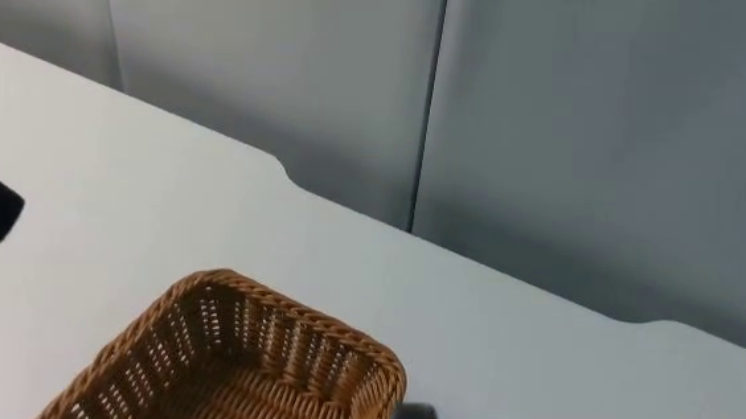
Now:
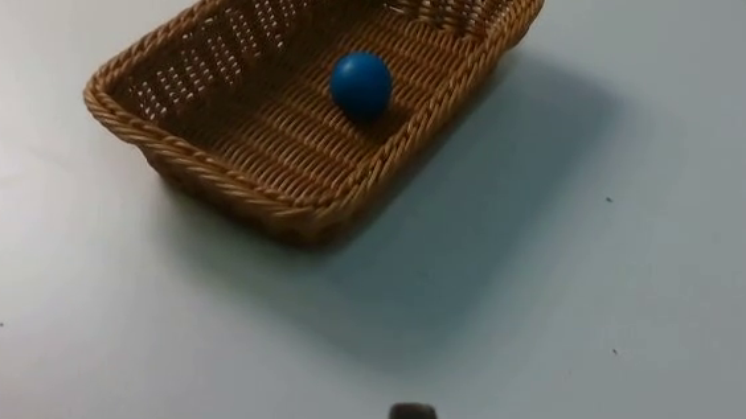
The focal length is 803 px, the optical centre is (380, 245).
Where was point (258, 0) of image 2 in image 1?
[106, 394]
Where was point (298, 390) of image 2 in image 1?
out of view
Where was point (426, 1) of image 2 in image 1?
[290, 363]
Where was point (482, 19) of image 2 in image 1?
[347, 387]
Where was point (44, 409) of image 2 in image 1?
out of view
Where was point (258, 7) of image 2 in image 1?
[106, 401]
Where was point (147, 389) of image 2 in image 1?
out of view
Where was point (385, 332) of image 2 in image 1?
out of view
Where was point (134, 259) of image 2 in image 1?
out of view
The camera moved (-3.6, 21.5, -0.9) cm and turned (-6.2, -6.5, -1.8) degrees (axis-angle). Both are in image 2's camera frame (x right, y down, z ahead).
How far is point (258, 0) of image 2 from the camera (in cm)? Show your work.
In image 1: (106, 394)
Lens distortion: small
Without the rotation = (106, 394) rotated by (6.2, 6.5, 1.8) degrees = (204, 295)
Shift in y = 295 - 0 = 295 px
Pixels from centre = 295 - 245 = 50 px
Depth = (focal length * move down - pixels from centre * move ahead) / shift = (803 * 21.5 - 50 * (-0.9)) / 295 = (17264.5 - (-45)) / 295 = 17309.5 / 295 = 58.7 cm
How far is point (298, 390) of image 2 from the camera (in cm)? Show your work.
In image 1: out of view, so can't triangulate
Estimated depth ≈ 43.8 cm
